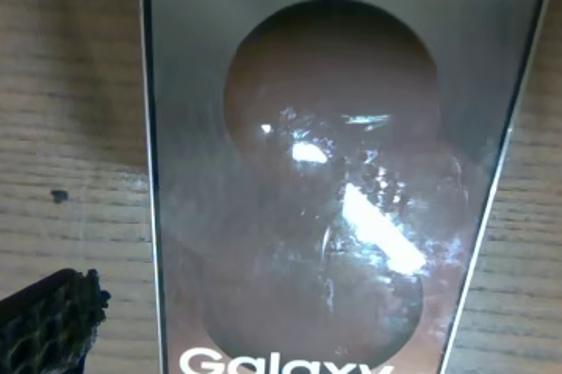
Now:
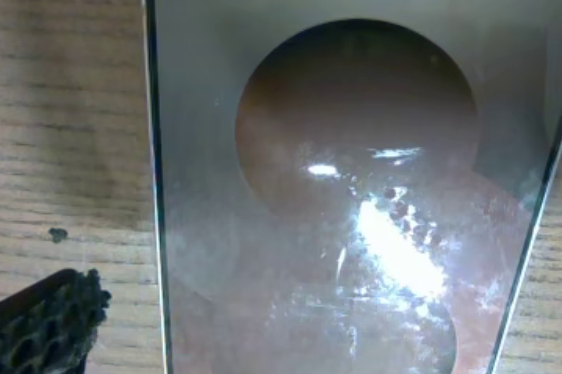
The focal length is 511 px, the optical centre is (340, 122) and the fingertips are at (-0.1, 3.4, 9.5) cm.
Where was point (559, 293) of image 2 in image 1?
[518, 251]
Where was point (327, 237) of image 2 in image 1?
[306, 197]
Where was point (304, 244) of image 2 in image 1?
[285, 203]
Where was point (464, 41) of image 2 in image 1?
[428, 20]
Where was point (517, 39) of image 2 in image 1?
[476, 19]
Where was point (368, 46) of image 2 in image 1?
[343, 22]
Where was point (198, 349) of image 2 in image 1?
[188, 300]
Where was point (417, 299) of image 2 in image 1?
[387, 254]
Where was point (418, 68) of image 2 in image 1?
[389, 42]
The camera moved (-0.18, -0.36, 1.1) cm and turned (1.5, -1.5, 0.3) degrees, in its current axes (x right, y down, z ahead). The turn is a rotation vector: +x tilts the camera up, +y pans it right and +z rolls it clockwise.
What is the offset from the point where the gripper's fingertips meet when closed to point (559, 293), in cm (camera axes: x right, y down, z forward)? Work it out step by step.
Same point in image 1: (518, 251)
Lens distortion: small
Corrected for the turn = (518, 251) rotated by (-1.5, 1.5, -0.3) degrees = (535, 266)
Shift in y = 266 - 293 = -27 px
Pixels from centre = 266 - 122 = 144 px
Depth = (focal length * move down - pixels from centre * move ahead) / shift = (511 * (-0.36) - 144 * 1.1) / (-27) = (-183.96 - 158.4) / (-27) = -342.36 / (-27) = 12.7 cm
Right of the camera = (x - centre x) * depth / focal length = (559 - 340) * 12.7 / 511 = 5.4 cm
Down from the camera = (y - centre y) * depth / focal length = (293 - 122) * 12.7 / 511 = 4.2 cm
Offset = (right, down, depth) - fingertips = (5.4, 4.2, 12.7) - (-0.1, 3.4, 9.5) = (5.5, 0.8, 3.2) cm
Between the fingers? no
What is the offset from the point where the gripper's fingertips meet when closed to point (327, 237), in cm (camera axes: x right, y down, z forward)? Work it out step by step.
Same point in image 1: (306, 197)
Lens distortion: small
Corrected for the turn = (306, 197) rotated by (-1.5, 1.5, -0.3) degrees = (320, 211)
Shift in y = 211 - 237 = -26 px
Pixels from centre = 211 - 122 = 89 px
Depth = (focal length * move down - pixels from centre * move ahead) / shift = (511 * (-0.36) - 89 * 1.1) / (-26) = (-183.96 - 97.9) / (-26) = -281.86 / (-26) = 10.8 cm
Right of the camera = (x - centre x) * depth / focal length = (327 - 340) * 10.8 / 511 = -0.3 cm
Down from the camera = (y - centre y) * depth / focal length = (237 - 122) * 10.8 / 511 = 2.4 cm
Offset = (right, down, depth) - fingertips = (-0.3, 2.4, 10.8) - (-0.1, 3.4, 9.5) = (-0.2, -1.0, 1.3) cm
Between the fingers? no
